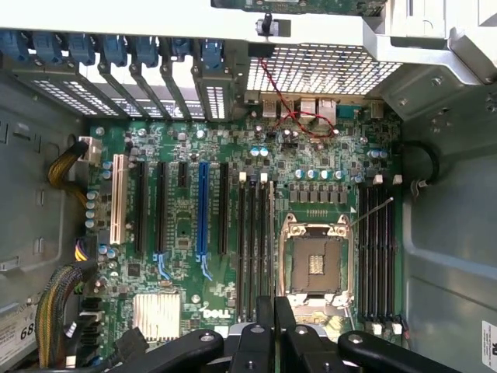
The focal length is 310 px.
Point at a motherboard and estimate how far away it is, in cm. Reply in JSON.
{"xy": [211, 217], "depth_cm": 31.1}
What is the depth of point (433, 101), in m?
0.227
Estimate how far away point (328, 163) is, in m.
0.320
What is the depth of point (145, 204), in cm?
30.3
